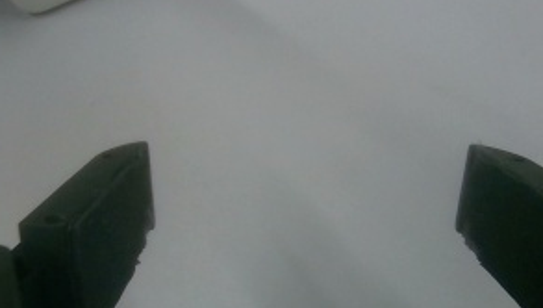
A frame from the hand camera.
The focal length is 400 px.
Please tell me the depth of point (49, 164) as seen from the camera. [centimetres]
around 22.0 centimetres

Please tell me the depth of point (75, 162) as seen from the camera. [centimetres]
around 21.9 centimetres

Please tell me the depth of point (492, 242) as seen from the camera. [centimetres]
around 8.7 centimetres

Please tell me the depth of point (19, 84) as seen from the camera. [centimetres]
around 26.0 centimetres

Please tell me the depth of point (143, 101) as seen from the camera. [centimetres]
around 24.4 centimetres

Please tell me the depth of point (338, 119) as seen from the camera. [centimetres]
around 22.4 centimetres

